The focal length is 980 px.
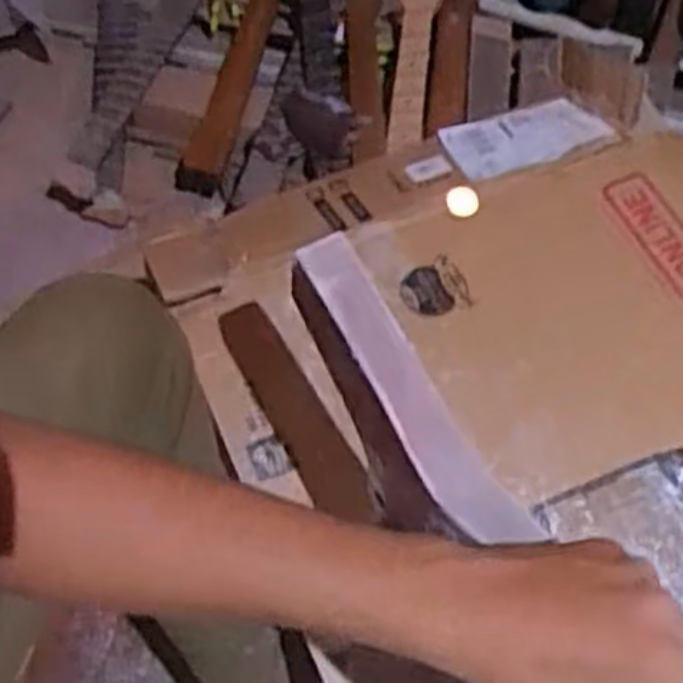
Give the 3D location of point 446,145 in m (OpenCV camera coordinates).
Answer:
(0.104, -0.195, 0.969)

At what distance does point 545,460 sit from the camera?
2.614ft

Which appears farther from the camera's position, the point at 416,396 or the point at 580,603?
the point at 416,396

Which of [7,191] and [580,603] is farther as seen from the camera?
[7,191]

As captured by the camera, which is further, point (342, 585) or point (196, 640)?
point (196, 640)

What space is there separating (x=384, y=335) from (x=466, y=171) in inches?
16.51

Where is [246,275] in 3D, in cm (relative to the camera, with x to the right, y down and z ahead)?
(-8.5, -6.0, 87.1)

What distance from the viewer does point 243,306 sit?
0.849m

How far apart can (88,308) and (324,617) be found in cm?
32.0

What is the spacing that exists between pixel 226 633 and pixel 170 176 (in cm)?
80.0

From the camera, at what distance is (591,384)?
83.5 cm

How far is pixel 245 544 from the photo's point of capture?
0.424 meters

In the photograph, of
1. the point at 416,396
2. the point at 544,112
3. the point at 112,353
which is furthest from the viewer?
the point at 544,112

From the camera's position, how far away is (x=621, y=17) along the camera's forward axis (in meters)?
1.484

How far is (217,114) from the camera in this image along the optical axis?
1.404m

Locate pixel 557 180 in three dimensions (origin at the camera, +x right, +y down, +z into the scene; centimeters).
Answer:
(20.1, -15.2, 92.6)

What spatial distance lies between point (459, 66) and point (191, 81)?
1.301 ft

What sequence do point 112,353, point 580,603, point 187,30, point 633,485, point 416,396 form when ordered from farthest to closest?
1. point 187,30
2. point 633,485
3. point 112,353
4. point 416,396
5. point 580,603

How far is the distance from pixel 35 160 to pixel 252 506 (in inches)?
41.83

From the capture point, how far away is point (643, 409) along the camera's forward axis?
821 millimetres

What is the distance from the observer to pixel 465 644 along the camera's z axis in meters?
0.429

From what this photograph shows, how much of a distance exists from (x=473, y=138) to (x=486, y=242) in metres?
0.134

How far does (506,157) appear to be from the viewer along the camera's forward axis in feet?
3.136
